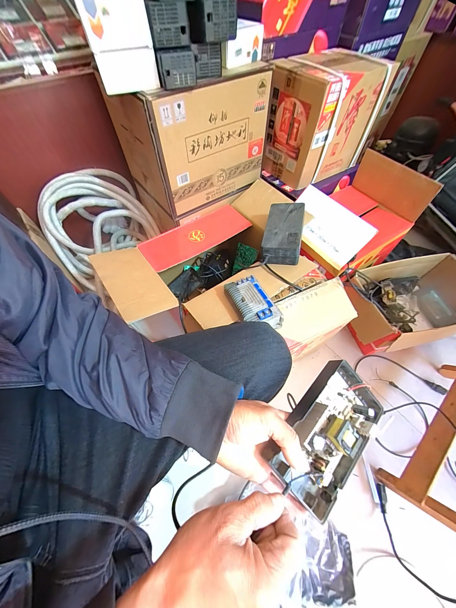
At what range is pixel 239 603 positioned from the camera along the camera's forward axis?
0.17m

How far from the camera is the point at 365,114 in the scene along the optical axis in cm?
70.3

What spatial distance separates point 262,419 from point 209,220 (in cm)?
71.4

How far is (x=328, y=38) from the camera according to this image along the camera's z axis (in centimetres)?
64.4

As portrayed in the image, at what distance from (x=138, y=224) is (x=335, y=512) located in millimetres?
1258

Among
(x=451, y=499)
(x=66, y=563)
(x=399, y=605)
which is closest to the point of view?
(x=66, y=563)

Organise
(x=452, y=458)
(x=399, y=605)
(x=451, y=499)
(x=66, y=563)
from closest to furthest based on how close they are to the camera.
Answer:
(x=66, y=563), (x=399, y=605), (x=451, y=499), (x=452, y=458)

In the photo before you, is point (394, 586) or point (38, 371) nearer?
point (38, 371)

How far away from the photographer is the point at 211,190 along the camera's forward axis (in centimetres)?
75.6

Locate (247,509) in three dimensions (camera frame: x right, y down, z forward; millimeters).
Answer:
(18, 190, 209)

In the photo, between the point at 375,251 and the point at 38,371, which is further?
the point at 375,251

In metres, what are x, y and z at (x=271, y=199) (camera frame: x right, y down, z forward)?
(0.155, -0.371, 0.798)

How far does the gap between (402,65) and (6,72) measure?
1.48m

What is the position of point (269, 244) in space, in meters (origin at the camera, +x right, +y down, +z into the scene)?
(0.114, -0.162, 0.614)

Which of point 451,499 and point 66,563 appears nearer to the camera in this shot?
point 66,563

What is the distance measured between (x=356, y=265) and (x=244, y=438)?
0.68 metres

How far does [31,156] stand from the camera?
723 mm

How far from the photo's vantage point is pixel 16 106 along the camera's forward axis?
2.120 feet

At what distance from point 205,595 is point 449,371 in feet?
3.13

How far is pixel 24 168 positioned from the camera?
0.72m

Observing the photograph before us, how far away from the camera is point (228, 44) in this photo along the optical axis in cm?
50.5

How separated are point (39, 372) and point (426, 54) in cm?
178.1

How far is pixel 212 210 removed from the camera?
2.673 ft
